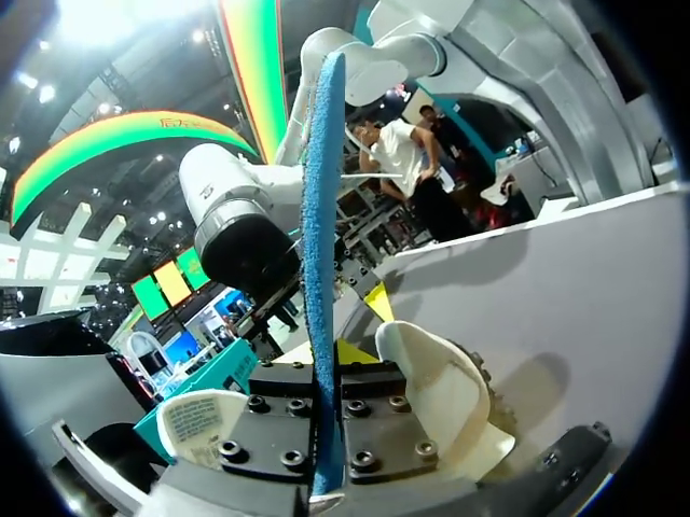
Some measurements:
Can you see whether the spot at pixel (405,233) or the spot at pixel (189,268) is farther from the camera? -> spot at pixel (189,268)
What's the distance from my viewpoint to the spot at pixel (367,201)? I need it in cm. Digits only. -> 245
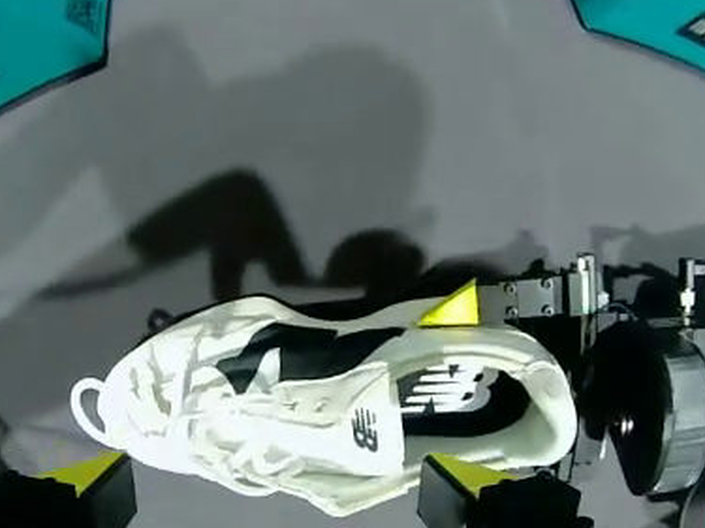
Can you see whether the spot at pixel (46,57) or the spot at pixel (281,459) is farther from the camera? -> spot at pixel (46,57)
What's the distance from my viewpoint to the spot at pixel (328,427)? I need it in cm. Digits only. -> 16
